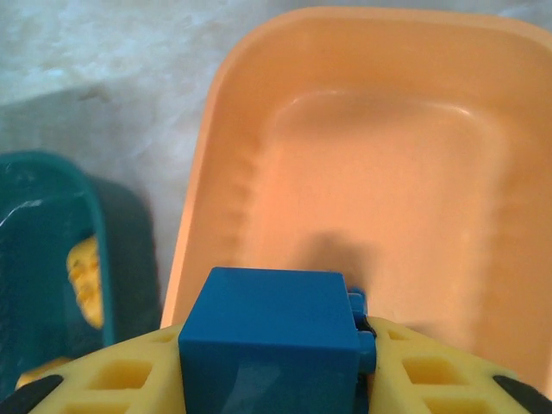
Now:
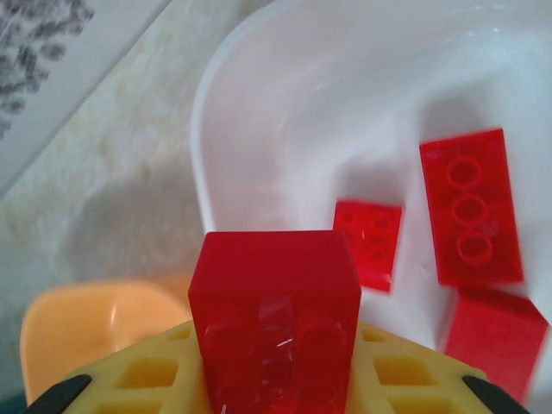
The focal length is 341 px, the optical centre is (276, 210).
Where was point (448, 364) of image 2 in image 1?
on the gripper
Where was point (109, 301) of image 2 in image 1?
[284, 98]
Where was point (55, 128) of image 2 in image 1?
out of view
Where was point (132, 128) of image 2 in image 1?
out of view
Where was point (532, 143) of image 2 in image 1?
out of view
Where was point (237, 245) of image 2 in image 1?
on the gripper
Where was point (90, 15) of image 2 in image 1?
out of view
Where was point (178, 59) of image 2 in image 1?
out of view
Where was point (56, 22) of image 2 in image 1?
out of view
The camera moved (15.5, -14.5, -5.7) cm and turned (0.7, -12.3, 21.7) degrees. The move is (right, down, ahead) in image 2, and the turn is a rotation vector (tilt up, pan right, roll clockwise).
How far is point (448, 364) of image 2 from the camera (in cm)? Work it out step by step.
Match in image 1: it moves with the camera, so can't triangulate
Depth by eye ≈ 6.6 cm
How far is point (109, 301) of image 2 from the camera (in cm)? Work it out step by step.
Match in image 1: (284, 98)
Lens distortion: small
Corrected for the turn = (284, 98) rotated by (-0.7, 12.3, -21.7) degrees = (314, 92)
Shift in y = 92 - 301 = -209 px
Pixels from centre = 92 - 210 = -118 px
Depth = (focal length * move down - pixels from centre * move ahead) / shift = (341 * (-14.5) - (-118) * (-5.7)) / (-209) = (-4944.5 - 672.6) / (-209) = -5617.1 / (-209) = 26.9 cm
